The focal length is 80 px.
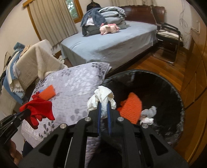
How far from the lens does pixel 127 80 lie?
12.68 inches

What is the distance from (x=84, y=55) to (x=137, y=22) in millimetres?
1827

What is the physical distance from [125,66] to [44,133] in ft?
3.607

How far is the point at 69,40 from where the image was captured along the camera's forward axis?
55.80 inches

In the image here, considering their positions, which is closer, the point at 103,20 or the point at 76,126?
the point at 76,126

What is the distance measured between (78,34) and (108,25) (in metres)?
1.062

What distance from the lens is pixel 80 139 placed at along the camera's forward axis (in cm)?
5.0

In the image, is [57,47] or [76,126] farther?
[57,47]

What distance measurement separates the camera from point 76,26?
1.964 meters

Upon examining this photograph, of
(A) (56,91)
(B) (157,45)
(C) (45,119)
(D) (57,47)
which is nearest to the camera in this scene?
(C) (45,119)

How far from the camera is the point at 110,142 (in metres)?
0.168

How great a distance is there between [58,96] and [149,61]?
1334mm

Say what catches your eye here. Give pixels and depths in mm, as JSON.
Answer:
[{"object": "crumpled white paper wad", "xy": [102, 98], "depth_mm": 117}]

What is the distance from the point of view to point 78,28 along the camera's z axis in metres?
2.110

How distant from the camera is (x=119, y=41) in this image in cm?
78.2

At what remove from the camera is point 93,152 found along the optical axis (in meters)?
0.203

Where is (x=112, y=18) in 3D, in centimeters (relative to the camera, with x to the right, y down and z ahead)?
(14.2, -111.0, 97.3)

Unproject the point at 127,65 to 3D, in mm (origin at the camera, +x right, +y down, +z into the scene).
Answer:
(335, -277, 1059)
